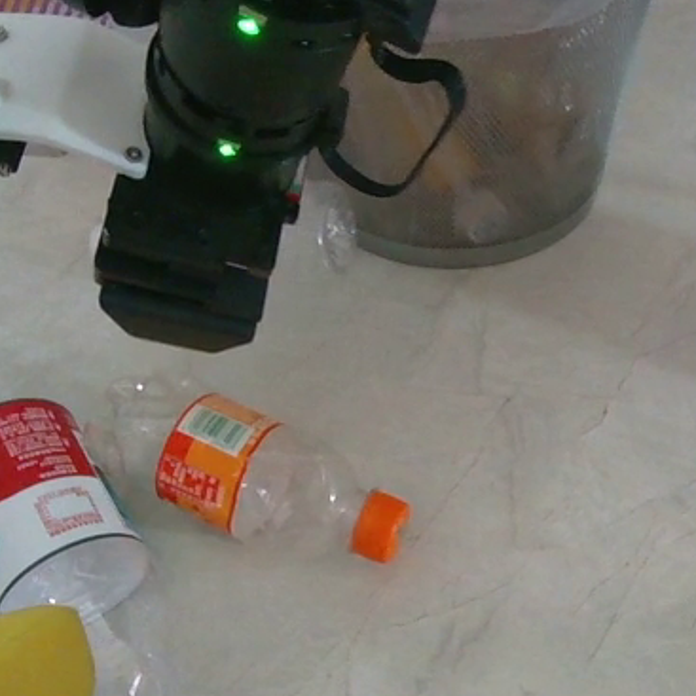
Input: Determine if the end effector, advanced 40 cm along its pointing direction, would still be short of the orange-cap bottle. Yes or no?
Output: No
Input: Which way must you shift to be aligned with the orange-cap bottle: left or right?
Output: Left
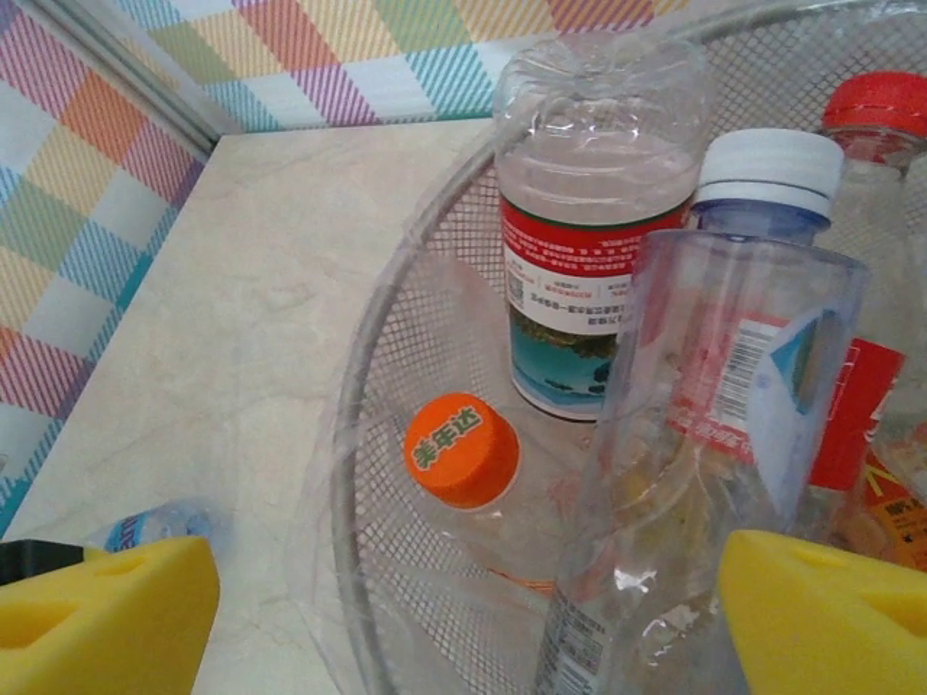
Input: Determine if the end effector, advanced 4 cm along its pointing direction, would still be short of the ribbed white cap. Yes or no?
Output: Yes
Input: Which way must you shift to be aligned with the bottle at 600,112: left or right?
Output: Right
